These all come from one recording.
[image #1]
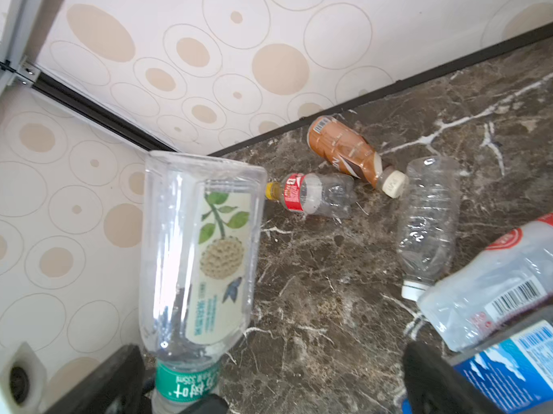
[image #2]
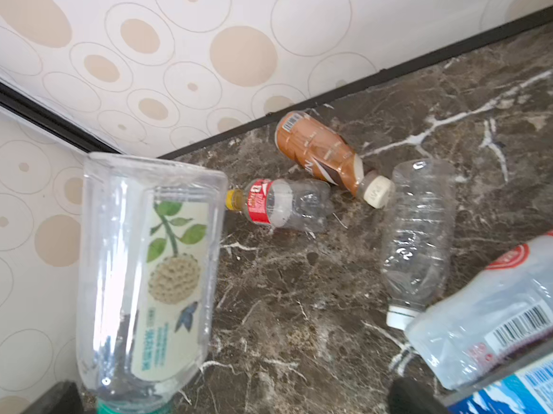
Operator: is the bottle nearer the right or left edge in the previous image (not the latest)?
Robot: right
